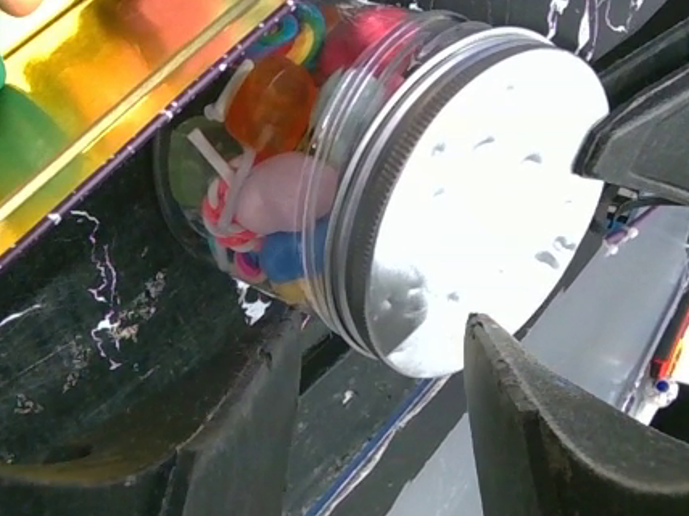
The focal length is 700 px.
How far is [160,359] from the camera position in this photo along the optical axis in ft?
0.651

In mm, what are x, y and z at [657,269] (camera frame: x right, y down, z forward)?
(319, 12, 688)

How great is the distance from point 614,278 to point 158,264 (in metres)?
0.466

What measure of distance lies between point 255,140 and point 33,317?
0.216ft

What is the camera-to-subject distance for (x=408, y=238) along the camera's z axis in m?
0.138

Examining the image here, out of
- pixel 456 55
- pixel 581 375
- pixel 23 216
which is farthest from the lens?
pixel 581 375

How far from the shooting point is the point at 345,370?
28.7 cm

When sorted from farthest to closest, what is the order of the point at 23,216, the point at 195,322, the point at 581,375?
the point at 581,375 > the point at 195,322 > the point at 23,216

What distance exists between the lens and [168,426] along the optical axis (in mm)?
85

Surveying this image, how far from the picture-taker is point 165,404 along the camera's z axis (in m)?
0.094

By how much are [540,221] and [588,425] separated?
0.299 feet

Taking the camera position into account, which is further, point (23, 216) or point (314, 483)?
point (314, 483)

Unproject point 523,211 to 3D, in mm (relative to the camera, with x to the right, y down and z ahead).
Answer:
(42, -11, 160)

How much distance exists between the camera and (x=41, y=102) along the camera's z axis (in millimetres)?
118

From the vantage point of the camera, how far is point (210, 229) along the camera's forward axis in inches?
6.59

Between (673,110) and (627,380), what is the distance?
0.653 meters

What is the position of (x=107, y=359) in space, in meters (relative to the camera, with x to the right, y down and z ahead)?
(-0.061, 0.026, 0.184)

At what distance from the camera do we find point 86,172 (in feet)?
0.324

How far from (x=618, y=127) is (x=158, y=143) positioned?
11.1 centimetres

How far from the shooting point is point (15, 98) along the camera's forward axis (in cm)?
12.3

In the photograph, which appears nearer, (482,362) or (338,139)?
(482,362)

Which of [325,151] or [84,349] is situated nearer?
[325,151]

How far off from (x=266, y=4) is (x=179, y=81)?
21 mm
